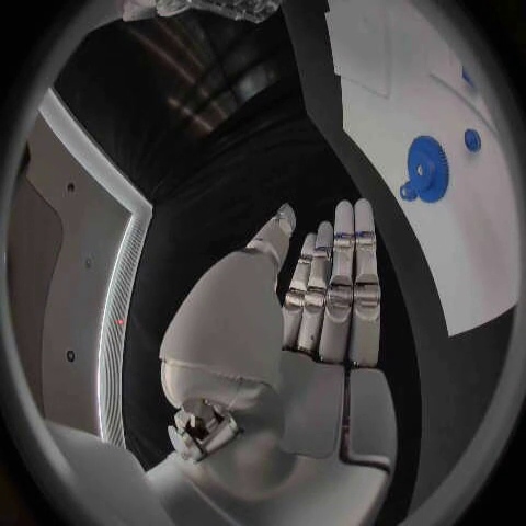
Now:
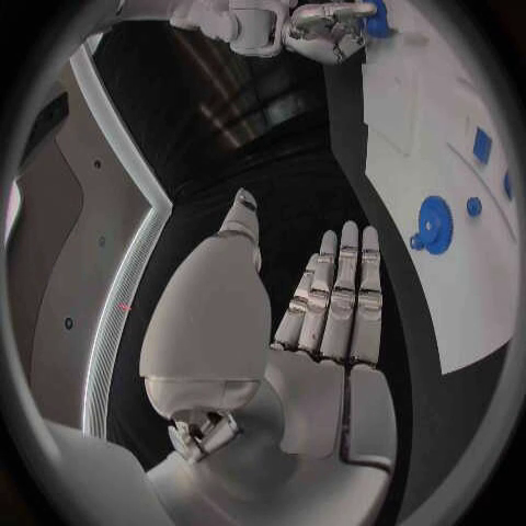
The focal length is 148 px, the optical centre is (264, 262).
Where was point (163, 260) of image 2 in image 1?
[151, 264]
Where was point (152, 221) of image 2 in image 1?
[135, 228]
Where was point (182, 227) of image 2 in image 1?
[165, 226]
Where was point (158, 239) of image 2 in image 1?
[143, 244]
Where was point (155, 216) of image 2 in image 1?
[136, 222]
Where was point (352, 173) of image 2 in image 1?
[331, 133]
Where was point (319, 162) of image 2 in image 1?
[297, 131]
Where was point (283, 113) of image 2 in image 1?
[253, 86]
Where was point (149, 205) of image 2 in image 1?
[129, 213]
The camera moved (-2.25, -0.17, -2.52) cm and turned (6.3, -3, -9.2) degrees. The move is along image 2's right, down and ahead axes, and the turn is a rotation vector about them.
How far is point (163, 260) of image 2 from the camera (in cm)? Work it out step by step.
In image 1: (151, 264)
Lens distortion: too large to triangulate
Estimated depth ≈ 117.0 cm
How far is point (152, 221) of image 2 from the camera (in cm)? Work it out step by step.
In image 1: (135, 228)
Lens distortion: too large to triangulate
Estimated depth ≈ 132.8 cm
